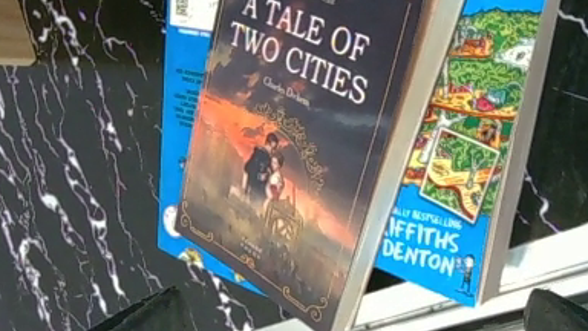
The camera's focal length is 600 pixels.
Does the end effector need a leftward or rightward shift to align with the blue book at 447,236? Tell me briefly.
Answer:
right
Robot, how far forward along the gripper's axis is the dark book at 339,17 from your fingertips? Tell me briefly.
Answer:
193 mm more.
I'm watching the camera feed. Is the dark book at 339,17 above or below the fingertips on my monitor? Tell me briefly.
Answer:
In the image, the dark book at 339,17 is above the fingertips.
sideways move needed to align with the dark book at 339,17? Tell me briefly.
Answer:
Best guess: 8 mm left.
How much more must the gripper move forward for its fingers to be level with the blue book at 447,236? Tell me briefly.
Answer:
116 mm ahead.
